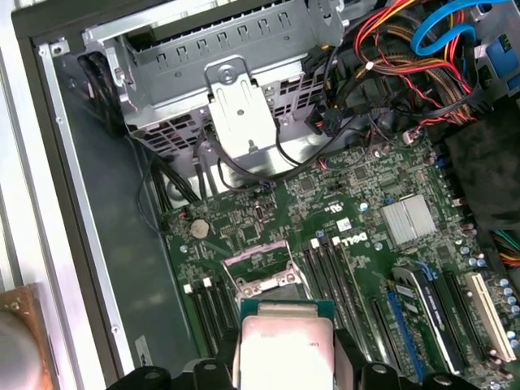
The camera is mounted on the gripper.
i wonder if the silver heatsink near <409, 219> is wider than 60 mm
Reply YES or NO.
NO.
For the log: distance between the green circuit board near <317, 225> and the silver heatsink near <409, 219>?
About 94 mm.
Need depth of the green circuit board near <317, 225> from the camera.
About 340 mm.
